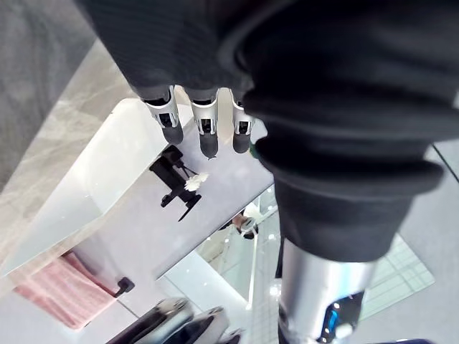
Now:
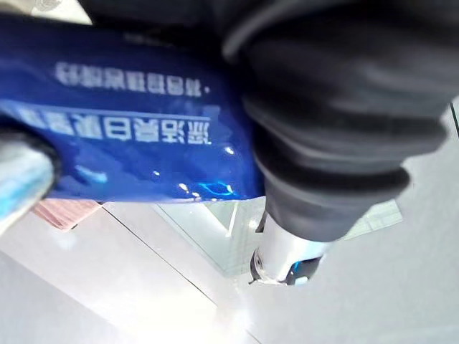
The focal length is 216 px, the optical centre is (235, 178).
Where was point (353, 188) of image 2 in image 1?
on the gripper
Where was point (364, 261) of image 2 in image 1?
[411, 331]
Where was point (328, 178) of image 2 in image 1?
on the gripper
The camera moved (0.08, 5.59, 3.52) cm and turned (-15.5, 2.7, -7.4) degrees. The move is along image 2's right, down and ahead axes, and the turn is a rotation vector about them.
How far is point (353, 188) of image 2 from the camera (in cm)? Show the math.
Match in image 1: it moves with the camera, so can't triangulate
Depth by eye ≈ 8.7 cm
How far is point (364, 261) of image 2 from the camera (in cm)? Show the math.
Match in image 1: (411, 331)
Lens distortion: small
With the camera's turn undone = (411, 331) rotated by (15.5, -2.7, 7.4) degrees = (358, 269)
Shift in y = 269 - 261 = 8 px, too small to triangulate
Depth by eye ≈ 88.9 cm
